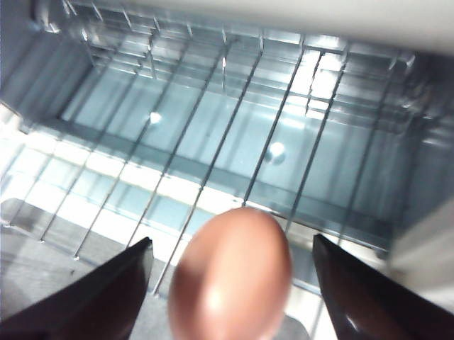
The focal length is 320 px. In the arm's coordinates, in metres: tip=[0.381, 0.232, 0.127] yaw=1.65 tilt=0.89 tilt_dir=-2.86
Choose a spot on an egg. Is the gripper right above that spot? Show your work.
Egg: at (233, 277)
Going straight down, the gripper lands at: (235, 245)
Gap right in the picture ≈ 0.002 m
Gap up in the picture ≈ -0.013 m
Picture right, in the arm's axes = (cos(yaw), sin(yaw)) = (cos(1.65), sin(1.65)) = (-0.079, 0.997)
Picture up, in the arm's axes = (-sin(yaw), cos(yaw)) = (-0.997, -0.079)
Move = gap right × picture right + gap up × picture up = 0.002 × (-0.079, 0.997) + (-0.013) × (-0.997, -0.079) = (0.013, 0.003) m
New position = tip + move = (0.381, 0.232) + (0.013, 0.003) = (0.394, 0.235) m
Length of the move = √(0.013² + 0.003²) = 0.013 m
Lined up (within 0.02 m)? 0.013 < 0.02, so yes
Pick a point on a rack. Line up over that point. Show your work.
Rack: at (213, 142)
Going straight down, the gripper lands at: (235, 245)
Gap right in the picture ≈ -0.032 m
Gap up in the picture ≈ 0.097 m
Picture right, in the arm's axes = (cos(yaw), sin(yaw)) = (cos(1.65), sin(1.65)) = (-0.079, 0.997)
Picture up, in the arm's axes = (-sin(yaw), cos(yaw)) = (-0.997, -0.079)
Move = gap right × picture right + gap up × picture up = -0.032 × (-0.079, 0.997) + 0.097 × (-0.997, -0.079) = (-0.094, -0.040) m
New position = tip + move = (0.381, 0.232) + (-0.094, -0.040) = (0.287, 0.192) m
Length of the move = √((-0.094)² + (-0.040)²) = 0.102 m
Lined up to begin with (within 0.02 m)? 0.102 ≥ 0.02, so no
